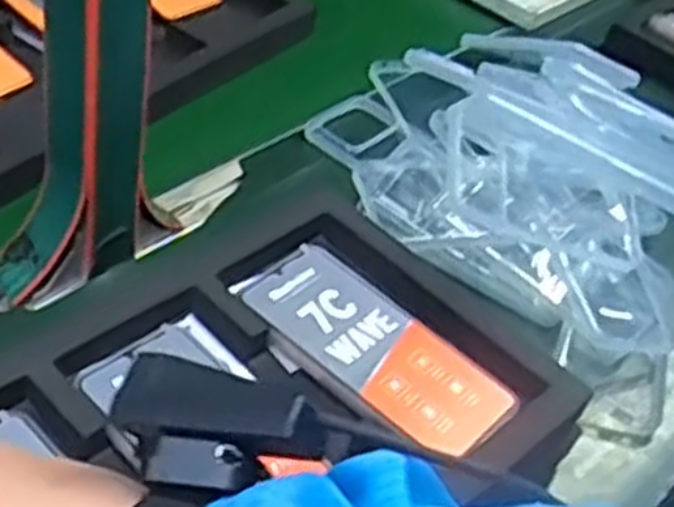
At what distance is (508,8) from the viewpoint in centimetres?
111.5

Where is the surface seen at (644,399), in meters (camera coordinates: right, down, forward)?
(0.208, 0.099, 0.714)

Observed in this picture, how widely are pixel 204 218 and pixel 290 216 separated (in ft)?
0.320

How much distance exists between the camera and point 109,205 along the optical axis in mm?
650

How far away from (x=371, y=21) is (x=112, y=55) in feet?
1.569

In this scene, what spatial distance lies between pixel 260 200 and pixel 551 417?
26.3cm

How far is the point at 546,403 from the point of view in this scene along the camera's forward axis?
61.3 cm

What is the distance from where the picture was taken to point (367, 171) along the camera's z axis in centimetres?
84.0

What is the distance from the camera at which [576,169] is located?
2.569 feet

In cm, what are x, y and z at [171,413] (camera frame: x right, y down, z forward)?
(-5.5, 5.3, 33.8)

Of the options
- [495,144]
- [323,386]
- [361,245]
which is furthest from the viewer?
[495,144]

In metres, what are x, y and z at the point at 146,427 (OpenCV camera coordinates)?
(-0.063, 0.058, 0.338)

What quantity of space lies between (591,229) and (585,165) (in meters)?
0.049

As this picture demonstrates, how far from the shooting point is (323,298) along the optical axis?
0.632 m

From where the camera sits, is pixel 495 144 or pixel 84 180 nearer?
pixel 84 180

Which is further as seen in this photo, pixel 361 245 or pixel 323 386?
pixel 361 245

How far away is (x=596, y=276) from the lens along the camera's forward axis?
2.528 ft

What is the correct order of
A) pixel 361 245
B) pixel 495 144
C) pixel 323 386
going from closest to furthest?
pixel 323 386 → pixel 361 245 → pixel 495 144

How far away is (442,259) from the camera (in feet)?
2.509

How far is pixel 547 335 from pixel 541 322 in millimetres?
10

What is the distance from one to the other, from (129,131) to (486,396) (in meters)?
0.264

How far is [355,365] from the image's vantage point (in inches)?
23.54
